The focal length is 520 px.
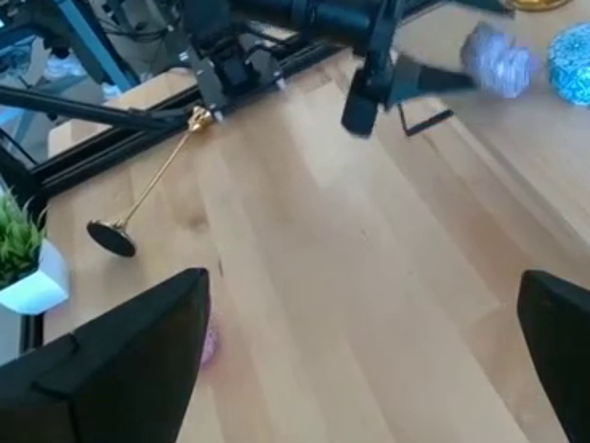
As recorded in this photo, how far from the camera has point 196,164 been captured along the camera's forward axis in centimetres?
74.3

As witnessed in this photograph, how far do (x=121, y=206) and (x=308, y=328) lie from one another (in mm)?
360

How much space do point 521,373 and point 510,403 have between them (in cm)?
2.7

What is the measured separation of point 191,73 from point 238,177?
29.5 cm

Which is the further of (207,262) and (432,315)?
(207,262)

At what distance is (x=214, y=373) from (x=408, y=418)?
7.78 inches

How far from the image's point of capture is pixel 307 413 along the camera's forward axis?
47.1 centimetres

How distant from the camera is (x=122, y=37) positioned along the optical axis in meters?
2.299

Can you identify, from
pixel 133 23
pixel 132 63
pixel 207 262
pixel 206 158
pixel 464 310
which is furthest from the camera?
pixel 133 23

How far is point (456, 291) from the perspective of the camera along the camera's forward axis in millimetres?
490

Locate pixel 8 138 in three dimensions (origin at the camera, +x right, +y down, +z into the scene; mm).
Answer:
(-414, -120, 771)

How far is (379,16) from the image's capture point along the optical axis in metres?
0.374

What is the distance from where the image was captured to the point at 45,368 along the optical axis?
6.6cm

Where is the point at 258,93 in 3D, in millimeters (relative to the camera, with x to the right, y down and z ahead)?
(-54, -195, 793)

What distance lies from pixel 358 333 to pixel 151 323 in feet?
1.436

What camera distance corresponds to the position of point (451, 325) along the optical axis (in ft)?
1.549

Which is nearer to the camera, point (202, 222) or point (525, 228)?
point (525, 228)

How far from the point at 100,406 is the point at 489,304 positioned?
457 millimetres

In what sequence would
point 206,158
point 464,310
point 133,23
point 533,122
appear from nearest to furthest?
point 533,122
point 464,310
point 206,158
point 133,23

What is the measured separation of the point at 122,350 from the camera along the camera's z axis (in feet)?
0.234

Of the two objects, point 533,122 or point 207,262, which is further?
point 207,262

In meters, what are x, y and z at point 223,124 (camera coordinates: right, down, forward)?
(-0.105, -0.145, 0.778)

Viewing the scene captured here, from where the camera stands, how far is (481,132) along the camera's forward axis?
0.405m
